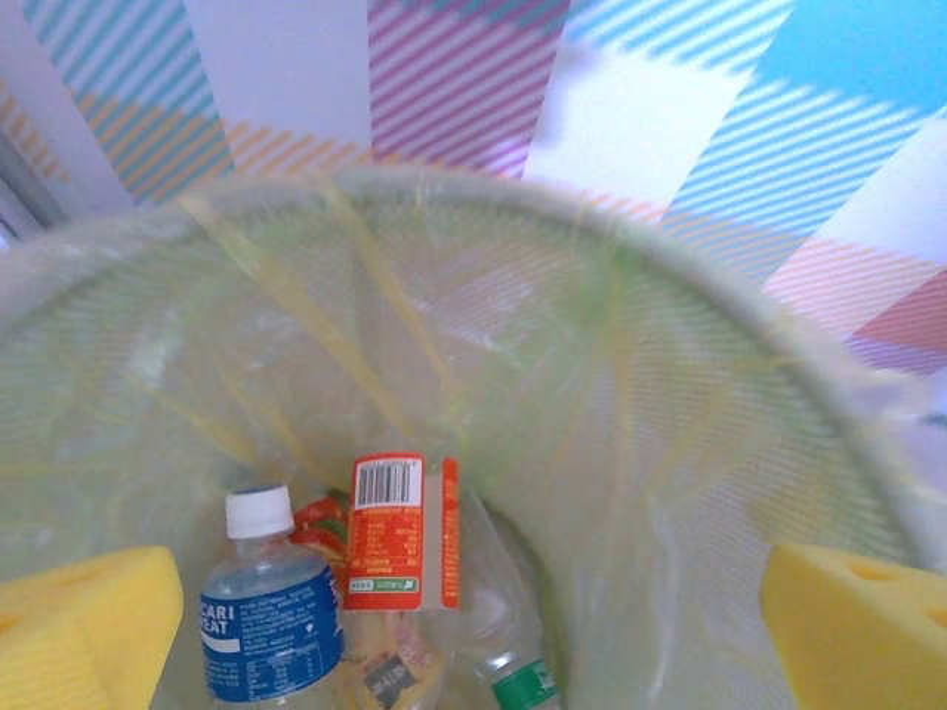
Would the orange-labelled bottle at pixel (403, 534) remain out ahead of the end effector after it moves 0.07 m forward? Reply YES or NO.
YES.
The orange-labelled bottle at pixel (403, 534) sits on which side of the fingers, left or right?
Left.
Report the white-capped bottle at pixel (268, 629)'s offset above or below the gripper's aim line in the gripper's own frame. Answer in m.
0.149 m down.
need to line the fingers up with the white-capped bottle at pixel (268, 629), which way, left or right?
Left.
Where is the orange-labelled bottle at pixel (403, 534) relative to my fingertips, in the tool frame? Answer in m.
0.030 m left; 0.129 m down; 0.147 m forward.
